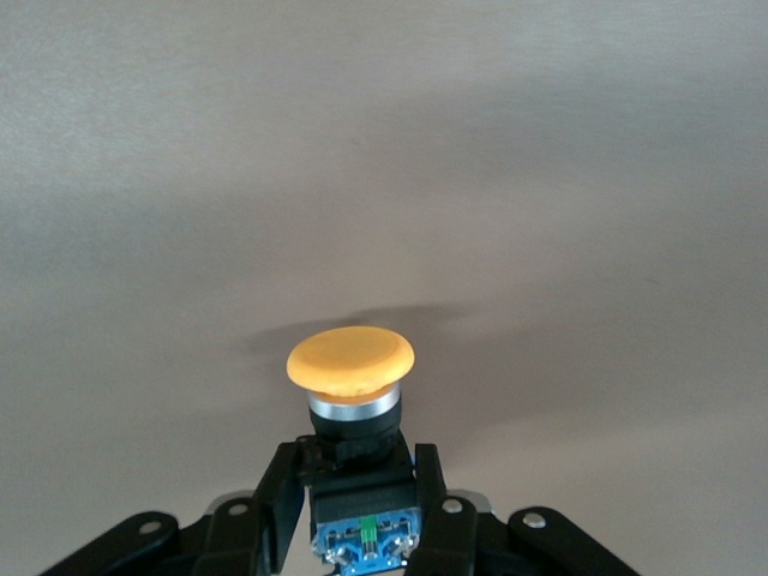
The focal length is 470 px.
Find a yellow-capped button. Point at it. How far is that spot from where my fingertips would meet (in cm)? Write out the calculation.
Where the fingertips would meet: pixel (358, 469), depth ≈ 16.4 cm
Yellow-capped button: pixel (353, 360), depth ≈ 14.1 cm
Forward = object depth − fingertip depth = 14.1 − 16.4 = -2.3 cm
Right of the fingertips ≈ 0.0 cm
Down from the fingertips ≈ -4.2 cm
Straight-line distance = √(forward² + right² + down²) = √((-2.3)² + 0.0² + (-4.2)²) = 4.8 cm
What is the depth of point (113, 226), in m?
0.157
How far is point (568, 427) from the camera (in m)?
0.201
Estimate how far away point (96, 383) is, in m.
0.176
